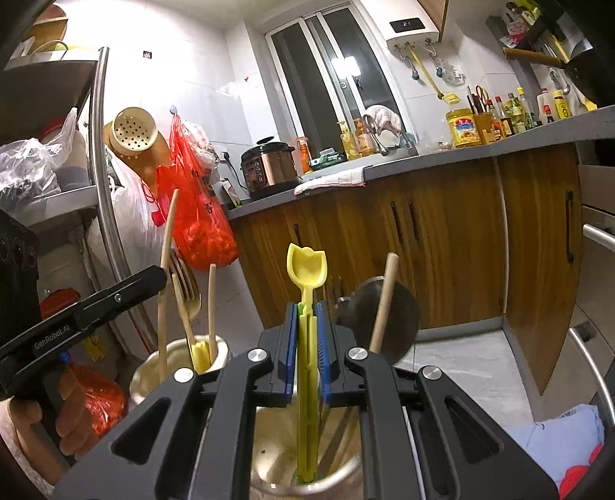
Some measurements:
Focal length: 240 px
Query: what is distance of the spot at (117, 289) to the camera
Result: Maybe 115 mm.
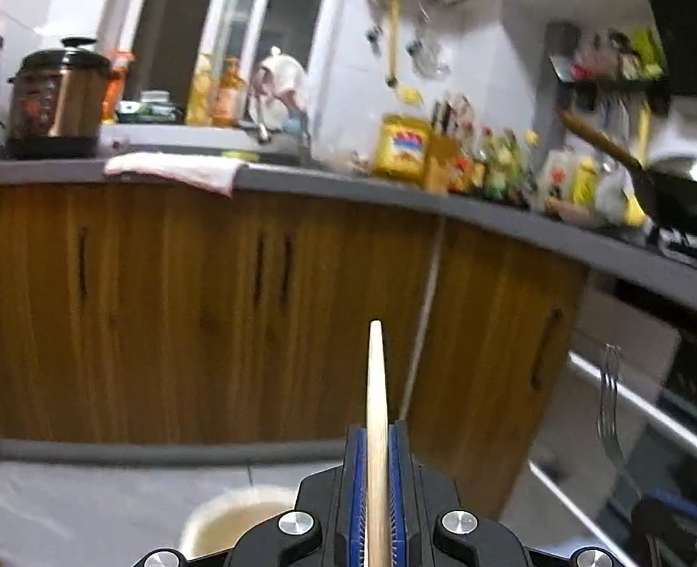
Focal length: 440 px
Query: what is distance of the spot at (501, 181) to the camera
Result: Maybe 1310 mm.
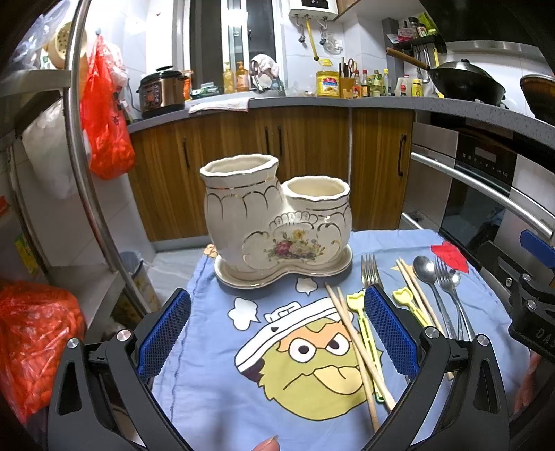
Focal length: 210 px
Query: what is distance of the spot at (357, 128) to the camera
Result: Maybe 914 mm.
